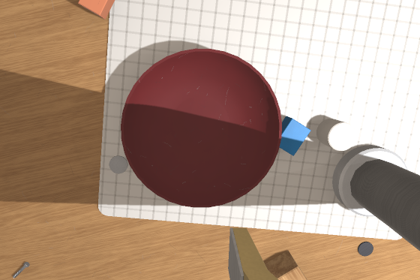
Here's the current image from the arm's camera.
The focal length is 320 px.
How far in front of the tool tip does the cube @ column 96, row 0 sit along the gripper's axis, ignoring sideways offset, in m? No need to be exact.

Still 0.28 meters.

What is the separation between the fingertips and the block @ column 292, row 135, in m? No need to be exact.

0.32 meters in a straight line.

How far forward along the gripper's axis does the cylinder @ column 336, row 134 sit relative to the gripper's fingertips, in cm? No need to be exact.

Something like 26 centimeters.

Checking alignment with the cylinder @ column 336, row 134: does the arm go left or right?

Right, judging by the image.

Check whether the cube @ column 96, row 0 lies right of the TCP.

no

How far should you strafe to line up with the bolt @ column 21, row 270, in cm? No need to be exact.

About 19 centimeters left.

